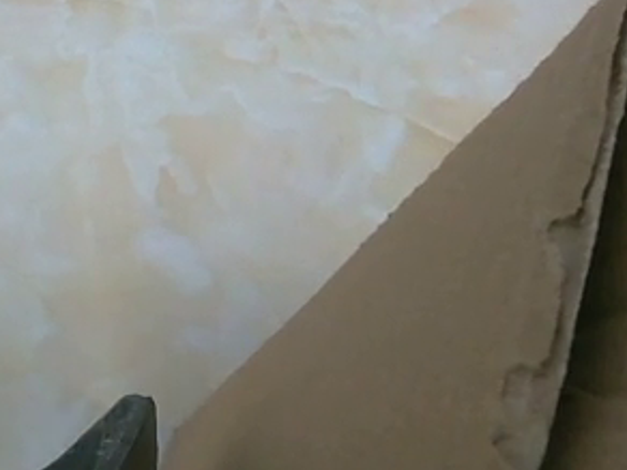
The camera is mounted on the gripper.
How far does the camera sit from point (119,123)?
259 millimeters

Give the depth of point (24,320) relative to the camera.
223 millimeters

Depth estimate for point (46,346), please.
222 millimeters

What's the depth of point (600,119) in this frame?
94 millimeters

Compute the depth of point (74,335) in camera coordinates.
227 millimeters

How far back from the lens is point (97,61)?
265 millimeters

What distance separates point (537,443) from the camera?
75 millimeters

